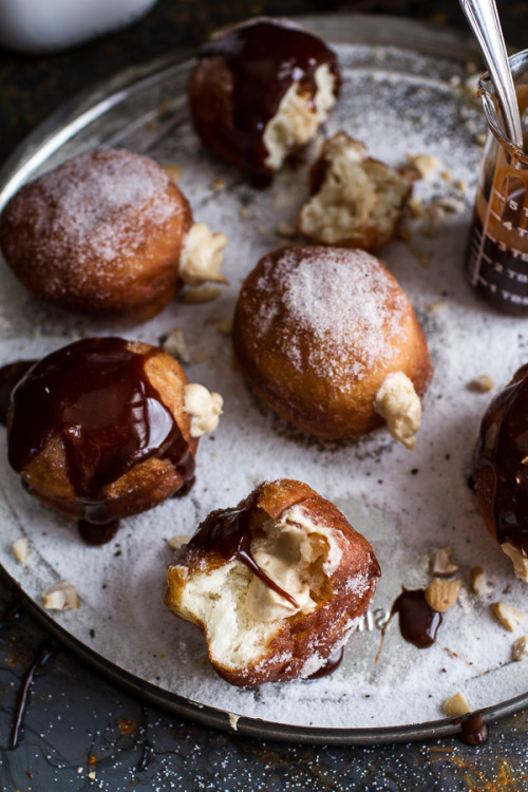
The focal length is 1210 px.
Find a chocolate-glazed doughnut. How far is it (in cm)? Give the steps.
Pixel: (261, 92)
Edges: (214, 151), (309, 33)
Apparent span = √((309 − 214)² + (151 − 33)²) = 151 px
Physical span ≈ 6.1 cm
Distance = focal length × physical span / apparent span = 1210 × 6.1 / 151 = 48.9 cm
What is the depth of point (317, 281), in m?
0.434
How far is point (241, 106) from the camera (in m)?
0.480
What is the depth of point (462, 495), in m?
0.447
